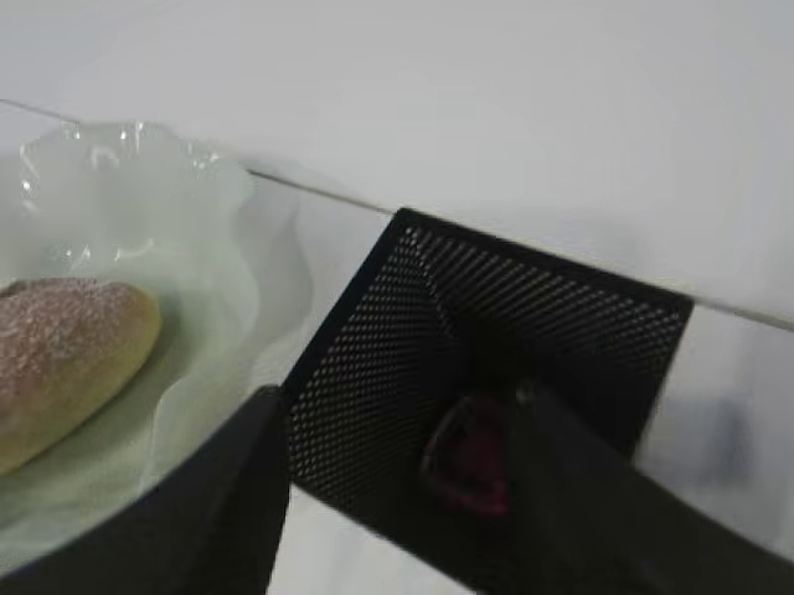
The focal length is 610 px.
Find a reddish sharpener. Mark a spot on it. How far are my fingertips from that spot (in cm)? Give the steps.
Where the fingertips would meet: at (393, 401), depth ≈ 12.1 cm
Reddish sharpener: at (472, 458), depth ≈ 20.7 cm
Forward = object depth - fingertip depth = 20.7 - 12.1 = 8.6 cm
Right of the fingertips ≈ 2.6 cm
Down from the fingertips ≈ 3.7 cm
Straight-line distance = √(forward² + right² + down²) = √(8.6² + 2.6² + 3.7²) = 9.7 cm
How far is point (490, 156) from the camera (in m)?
0.303
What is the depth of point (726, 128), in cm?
27.6
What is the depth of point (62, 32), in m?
0.488
